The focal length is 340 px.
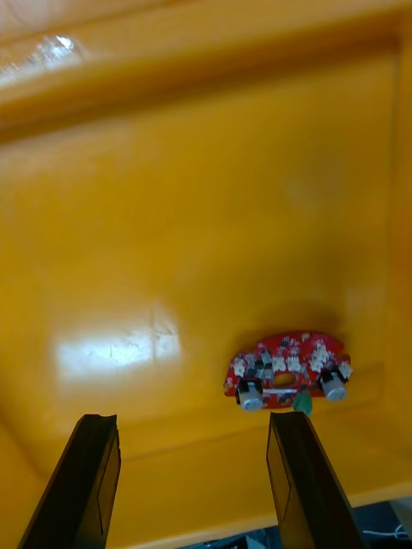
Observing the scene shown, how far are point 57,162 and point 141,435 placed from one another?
219 mm

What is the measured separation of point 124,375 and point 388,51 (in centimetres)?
25.3

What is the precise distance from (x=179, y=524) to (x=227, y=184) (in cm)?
24.0

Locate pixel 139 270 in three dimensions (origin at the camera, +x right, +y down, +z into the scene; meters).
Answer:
(-0.036, 0.003, 0.211)

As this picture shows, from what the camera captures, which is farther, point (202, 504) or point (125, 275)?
point (202, 504)

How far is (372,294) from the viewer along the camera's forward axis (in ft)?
0.770

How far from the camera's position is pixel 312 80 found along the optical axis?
172 mm

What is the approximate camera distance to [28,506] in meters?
0.265

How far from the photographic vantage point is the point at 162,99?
6.66 inches

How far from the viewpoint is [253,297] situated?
0.227 metres

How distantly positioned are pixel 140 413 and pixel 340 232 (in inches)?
7.85

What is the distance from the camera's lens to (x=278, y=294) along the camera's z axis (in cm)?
22.8

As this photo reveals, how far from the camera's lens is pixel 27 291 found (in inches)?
8.25

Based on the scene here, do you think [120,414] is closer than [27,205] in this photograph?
No

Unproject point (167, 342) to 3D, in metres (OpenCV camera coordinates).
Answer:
(-0.021, 0.054, 0.237)

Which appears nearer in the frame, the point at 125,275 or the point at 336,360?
the point at 125,275

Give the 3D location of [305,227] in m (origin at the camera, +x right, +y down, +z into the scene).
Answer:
(0.067, -0.024, 0.208)

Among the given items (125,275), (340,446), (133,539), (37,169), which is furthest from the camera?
(340,446)

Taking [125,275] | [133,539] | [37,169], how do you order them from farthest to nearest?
[133,539] > [125,275] > [37,169]

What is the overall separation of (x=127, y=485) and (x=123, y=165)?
0.810 feet

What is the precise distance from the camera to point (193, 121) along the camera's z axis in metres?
0.176

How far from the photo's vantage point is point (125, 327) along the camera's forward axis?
0.747ft

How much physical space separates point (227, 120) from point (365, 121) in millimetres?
76
